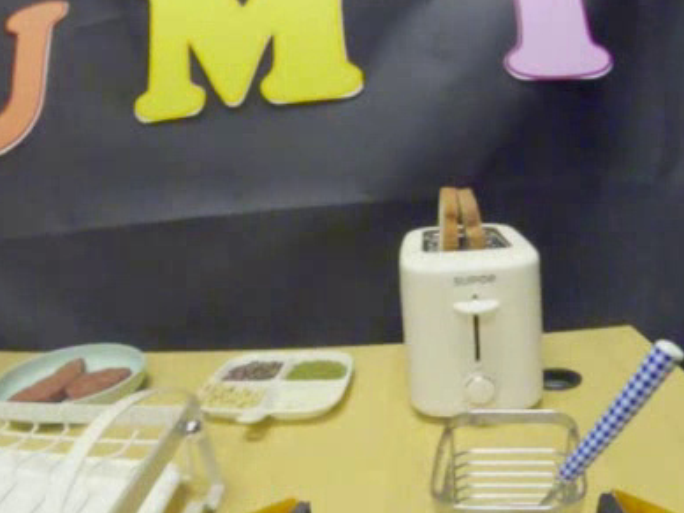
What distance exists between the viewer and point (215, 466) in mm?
406

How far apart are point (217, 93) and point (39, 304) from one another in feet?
1.64

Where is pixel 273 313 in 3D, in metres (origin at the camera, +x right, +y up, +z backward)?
(-0.106, -0.097, -0.853)

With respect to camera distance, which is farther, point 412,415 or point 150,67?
point 150,67

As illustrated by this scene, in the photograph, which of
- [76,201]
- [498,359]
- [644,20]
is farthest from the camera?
[76,201]

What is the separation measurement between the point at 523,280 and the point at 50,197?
77.7 centimetres

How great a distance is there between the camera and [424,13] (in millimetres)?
777

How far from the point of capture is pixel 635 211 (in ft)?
2.52

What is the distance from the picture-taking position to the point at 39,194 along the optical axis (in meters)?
0.86

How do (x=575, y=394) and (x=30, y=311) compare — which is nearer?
(x=575, y=394)

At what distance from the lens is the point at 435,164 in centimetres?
80.6

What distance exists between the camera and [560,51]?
2.464 feet

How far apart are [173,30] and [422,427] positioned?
76.1 centimetres

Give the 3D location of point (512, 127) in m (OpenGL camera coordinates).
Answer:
(0.242, 0.221, -0.785)

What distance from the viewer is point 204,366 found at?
710mm

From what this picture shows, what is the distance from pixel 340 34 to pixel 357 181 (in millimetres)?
262

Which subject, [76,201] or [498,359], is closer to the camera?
[498,359]

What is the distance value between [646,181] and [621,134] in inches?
3.62

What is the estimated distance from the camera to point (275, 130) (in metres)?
0.82

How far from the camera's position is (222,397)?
1.868ft

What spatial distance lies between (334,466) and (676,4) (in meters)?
0.90

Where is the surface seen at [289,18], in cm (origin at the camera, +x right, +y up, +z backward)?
(-9.7, 41.6, -79.7)

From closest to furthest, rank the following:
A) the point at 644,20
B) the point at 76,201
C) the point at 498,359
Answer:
the point at 498,359 → the point at 644,20 → the point at 76,201
